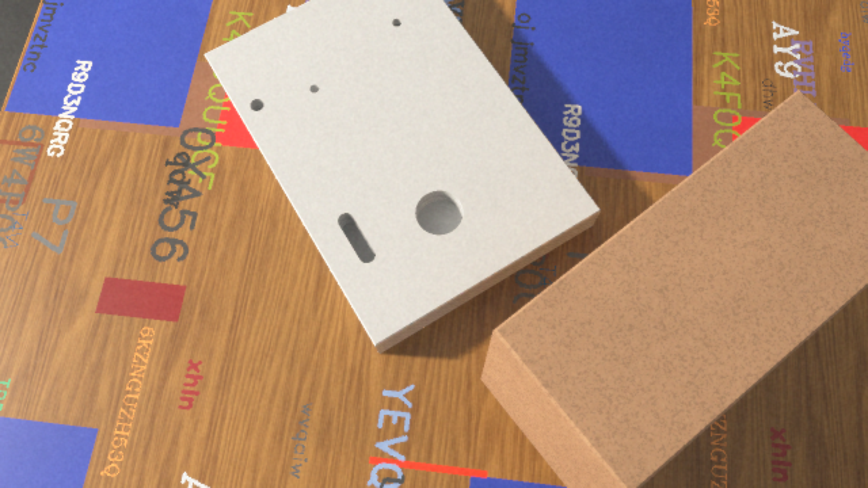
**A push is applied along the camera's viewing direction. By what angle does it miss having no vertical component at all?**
approximately 71°

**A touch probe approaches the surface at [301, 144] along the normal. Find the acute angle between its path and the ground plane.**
approximately 90°

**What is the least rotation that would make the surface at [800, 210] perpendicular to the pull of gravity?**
approximately 0°

